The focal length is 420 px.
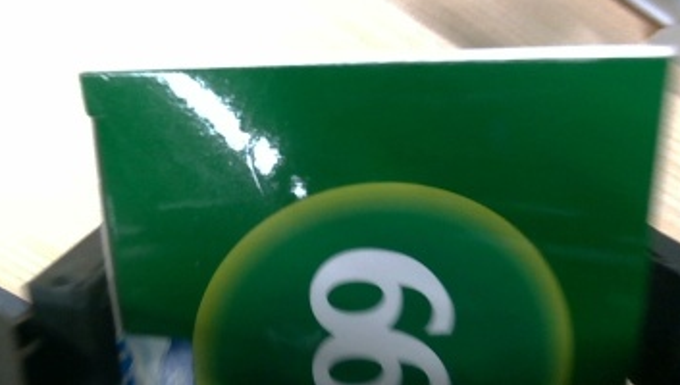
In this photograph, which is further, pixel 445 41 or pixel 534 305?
pixel 445 41

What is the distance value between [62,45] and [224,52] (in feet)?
0.161

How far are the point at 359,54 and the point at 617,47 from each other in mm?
77

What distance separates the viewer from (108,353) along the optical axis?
60mm

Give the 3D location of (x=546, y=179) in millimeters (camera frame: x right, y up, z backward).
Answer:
(27, 2, -55)

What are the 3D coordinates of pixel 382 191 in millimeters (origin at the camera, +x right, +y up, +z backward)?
(5, 0, -55)

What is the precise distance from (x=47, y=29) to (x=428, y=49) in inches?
4.51

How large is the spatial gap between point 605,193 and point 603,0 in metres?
0.098

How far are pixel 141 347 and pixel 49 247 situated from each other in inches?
4.17

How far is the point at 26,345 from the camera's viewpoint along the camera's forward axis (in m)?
0.059

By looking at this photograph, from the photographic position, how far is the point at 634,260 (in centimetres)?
5.8

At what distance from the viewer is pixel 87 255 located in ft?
0.215

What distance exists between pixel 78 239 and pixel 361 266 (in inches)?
4.68

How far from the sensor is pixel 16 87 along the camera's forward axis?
0.125m

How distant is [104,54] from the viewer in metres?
0.123

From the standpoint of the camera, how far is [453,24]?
0.406 ft

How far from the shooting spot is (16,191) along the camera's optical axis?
0.431 ft

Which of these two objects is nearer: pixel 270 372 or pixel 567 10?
pixel 270 372

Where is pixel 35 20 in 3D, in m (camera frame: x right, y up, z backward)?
(-0.091, 0.052, -0.121)

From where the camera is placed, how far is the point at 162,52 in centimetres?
12.3

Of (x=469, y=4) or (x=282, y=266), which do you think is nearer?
(x=282, y=266)
